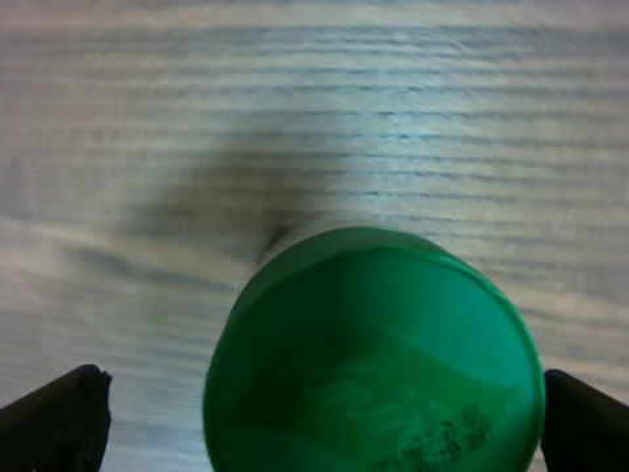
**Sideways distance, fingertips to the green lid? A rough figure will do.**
7 millimetres right

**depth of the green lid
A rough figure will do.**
70 millimetres

